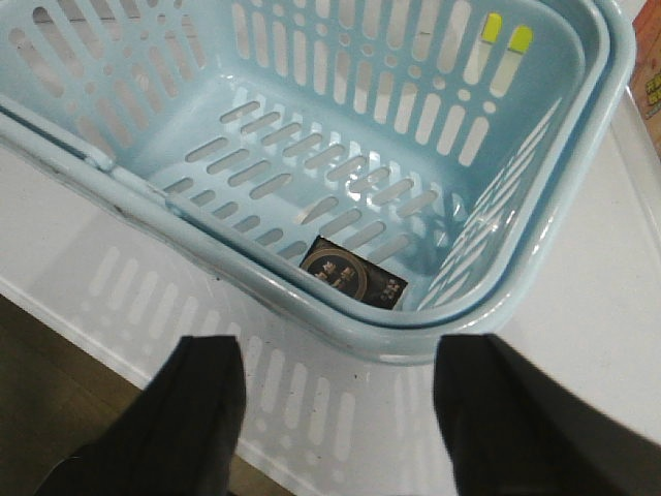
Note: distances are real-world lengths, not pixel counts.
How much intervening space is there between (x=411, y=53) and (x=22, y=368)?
45.32 inches

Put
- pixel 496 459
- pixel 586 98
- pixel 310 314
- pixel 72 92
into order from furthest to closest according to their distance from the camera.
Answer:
pixel 72 92 → pixel 586 98 → pixel 310 314 → pixel 496 459

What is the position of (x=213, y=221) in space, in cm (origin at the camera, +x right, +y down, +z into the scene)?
(-4.6, -0.6, 20.4)

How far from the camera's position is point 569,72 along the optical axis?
0.266 metres

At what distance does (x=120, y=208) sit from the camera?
0.681 ft

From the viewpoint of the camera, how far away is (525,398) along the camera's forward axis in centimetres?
8.7

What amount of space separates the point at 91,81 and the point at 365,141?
21.0 cm

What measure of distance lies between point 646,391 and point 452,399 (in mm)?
331

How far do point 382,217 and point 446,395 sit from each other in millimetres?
303

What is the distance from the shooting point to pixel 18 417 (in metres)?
1.088

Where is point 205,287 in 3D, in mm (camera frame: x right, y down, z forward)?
(-93, 39, 386)

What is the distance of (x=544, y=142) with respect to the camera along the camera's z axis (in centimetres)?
23.2

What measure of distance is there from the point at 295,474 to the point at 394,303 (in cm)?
12.9

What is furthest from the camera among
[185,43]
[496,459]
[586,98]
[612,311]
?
[185,43]

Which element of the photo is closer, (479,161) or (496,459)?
(496,459)

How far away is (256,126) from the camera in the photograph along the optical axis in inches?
17.28

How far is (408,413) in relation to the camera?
351mm

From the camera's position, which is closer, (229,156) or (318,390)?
(318,390)

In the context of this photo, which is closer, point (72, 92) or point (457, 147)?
point (72, 92)

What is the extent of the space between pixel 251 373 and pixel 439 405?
0.269 metres

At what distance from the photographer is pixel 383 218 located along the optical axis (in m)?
0.402

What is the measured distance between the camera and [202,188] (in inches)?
16.28

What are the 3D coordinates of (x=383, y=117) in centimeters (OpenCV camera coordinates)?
(4.5, -9.5, 40.6)
